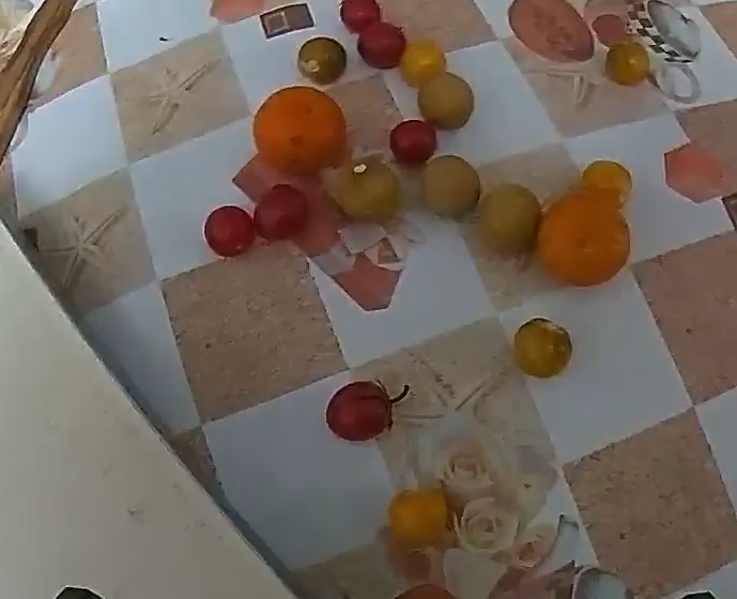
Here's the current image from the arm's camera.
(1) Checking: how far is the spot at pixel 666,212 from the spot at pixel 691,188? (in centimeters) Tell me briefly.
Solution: Roughly 2.1 cm.
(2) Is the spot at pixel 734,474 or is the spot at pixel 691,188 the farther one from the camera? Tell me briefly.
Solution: The spot at pixel 691,188, it's more distant.
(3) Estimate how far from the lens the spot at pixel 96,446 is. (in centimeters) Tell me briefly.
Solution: The spot at pixel 96,446 sits about 24.8 cm away.
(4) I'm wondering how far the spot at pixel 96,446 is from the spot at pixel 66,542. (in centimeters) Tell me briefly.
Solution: I'd say 4.2 cm.
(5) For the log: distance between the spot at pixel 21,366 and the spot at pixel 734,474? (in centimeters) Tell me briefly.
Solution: That's roughly 30.8 cm.
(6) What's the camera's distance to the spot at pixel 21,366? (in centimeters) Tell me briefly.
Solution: 26.0 cm, roughly.
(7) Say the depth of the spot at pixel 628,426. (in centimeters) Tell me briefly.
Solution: Roughly 24.7 cm from the viewpoint.
